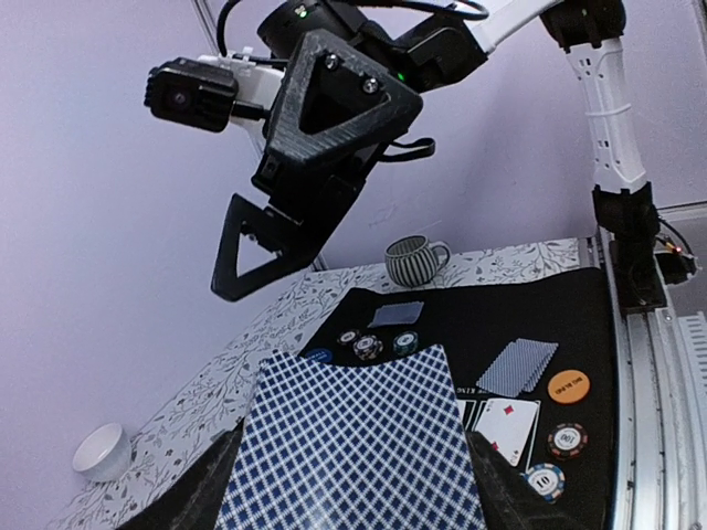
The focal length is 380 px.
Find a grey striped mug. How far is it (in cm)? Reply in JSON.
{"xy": [415, 260], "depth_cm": 68.6}
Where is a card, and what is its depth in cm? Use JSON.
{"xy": [506, 420], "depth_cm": 35.6}
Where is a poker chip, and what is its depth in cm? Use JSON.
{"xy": [568, 438], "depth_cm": 29.4}
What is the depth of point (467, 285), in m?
0.638
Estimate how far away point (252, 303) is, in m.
0.886
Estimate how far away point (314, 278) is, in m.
0.970
